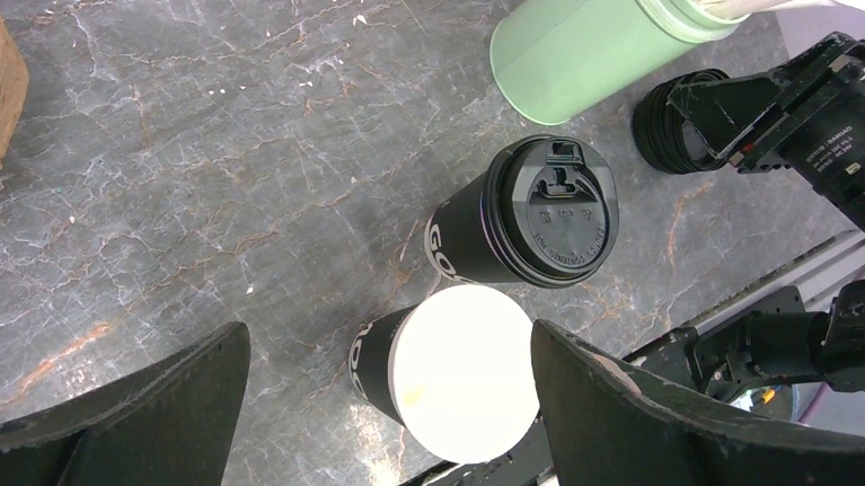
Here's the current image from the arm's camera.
**Question:** Measure the gap from the fingertips to the green cup at x=574, y=47.
**Answer:** 29.4 cm

**Question:** Should you shift left or right to be lined up with the black lid at x=557, y=192?
**Answer:** right

**Question:** From the tips of the fingers, how far forward along the approach axis is the black lid at x=557, y=192?
**Answer:** 12.8 cm

